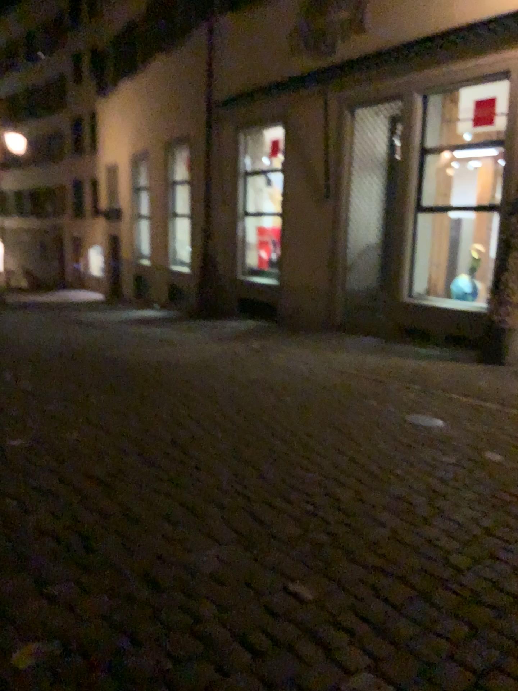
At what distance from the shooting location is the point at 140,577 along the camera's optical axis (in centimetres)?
236

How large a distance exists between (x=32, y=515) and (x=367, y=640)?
170cm

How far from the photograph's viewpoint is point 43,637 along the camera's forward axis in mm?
2000

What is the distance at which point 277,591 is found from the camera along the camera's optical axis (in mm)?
2303

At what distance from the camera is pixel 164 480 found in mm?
3322

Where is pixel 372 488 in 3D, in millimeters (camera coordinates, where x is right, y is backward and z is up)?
(673, -3410, -886)

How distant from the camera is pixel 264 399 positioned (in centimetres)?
489

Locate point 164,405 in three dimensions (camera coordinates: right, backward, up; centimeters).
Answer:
(-74, -462, -53)

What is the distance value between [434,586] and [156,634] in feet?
3.81

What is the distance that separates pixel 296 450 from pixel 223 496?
36.8 inches

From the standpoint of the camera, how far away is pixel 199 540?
2.66 metres

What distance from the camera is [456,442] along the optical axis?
4324mm

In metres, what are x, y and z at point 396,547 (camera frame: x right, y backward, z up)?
(0.65, -2.71, -0.98)

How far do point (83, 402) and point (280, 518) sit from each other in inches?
87.2

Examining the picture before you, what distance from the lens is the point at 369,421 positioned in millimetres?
4609

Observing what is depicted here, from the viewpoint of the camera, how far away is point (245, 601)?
2221mm

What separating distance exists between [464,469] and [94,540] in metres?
2.44
